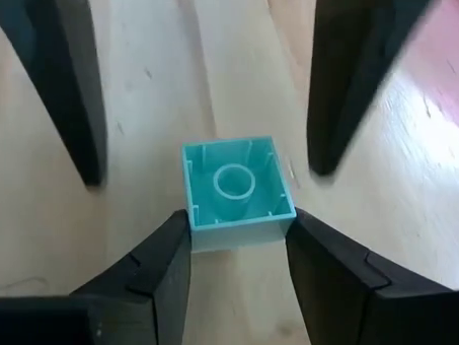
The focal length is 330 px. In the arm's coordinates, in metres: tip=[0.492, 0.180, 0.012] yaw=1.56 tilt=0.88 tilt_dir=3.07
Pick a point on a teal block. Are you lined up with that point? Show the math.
Teal block: at (240, 203)
Spot straight below the gripper: (244, 230)
Offset right in the image ≈ -0.003 m
Offset up in the image ≈ 0.004 m
Image right, in the arm's axes = (cos(yaw), sin(yaw)) = (cos(1.56), sin(1.56)) = (0.011, 1.000)
Image up, in the arm's axes = (-sin(yaw), cos(yaw)) = (-1.000, 0.011)
Move = offset right × image right + offset up × image up = -0.003 × (0.011, 1.000) + 0.004 × (-1.000, 0.011) = (-0.004, -0.003) m
Target = tip + move = (0.492, 0.180) + (-0.004, -0.003) = (0.488, 0.177) m
Distance to move = √((-0.004)² + (-0.003)²) = 0.005 m
Lined up (within 0.02 m)? 0.005 < 0.02, so yes
